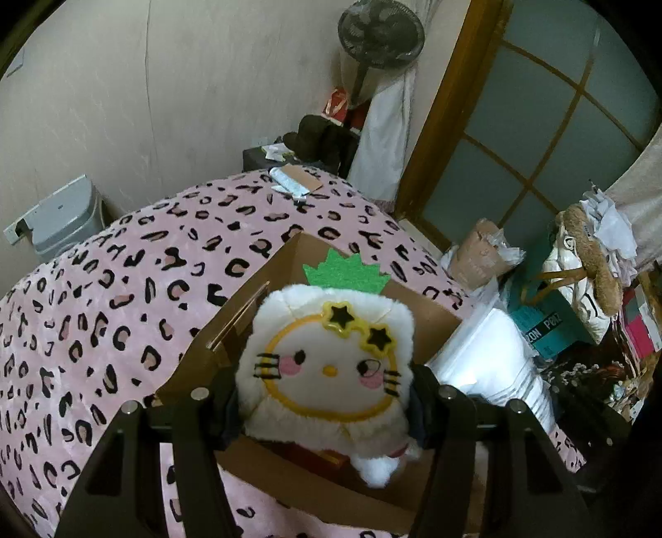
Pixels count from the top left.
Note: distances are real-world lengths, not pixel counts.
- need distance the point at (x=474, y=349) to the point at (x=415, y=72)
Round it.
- Between the point at (x=474, y=349) and the point at (x=415, y=72), the distance is 46in.
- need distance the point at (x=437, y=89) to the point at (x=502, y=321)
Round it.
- Between the point at (x=437, y=89) and the point at (x=502, y=321), the distance is 44in.
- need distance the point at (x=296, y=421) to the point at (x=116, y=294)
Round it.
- Between the point at (x=296, y=421) and the point at (x=116, y=294), the distance is 14in.
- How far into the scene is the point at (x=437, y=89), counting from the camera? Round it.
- Relative to the camera, the point at (x=437, y=89) sits at a depth of 31in.
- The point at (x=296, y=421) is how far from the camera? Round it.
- The point at (x=296, y=421) is at a depth of 3in.
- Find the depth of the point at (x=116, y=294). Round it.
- The distance from the camera to the point at (x=116, y=294) is 11in.
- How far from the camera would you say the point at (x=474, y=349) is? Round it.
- The camera depth at the point at (x=474, y=349) is 4in.
